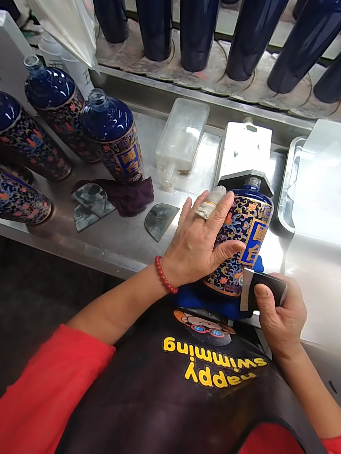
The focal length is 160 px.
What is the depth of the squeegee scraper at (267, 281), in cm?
25.1
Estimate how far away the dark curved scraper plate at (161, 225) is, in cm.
37.7
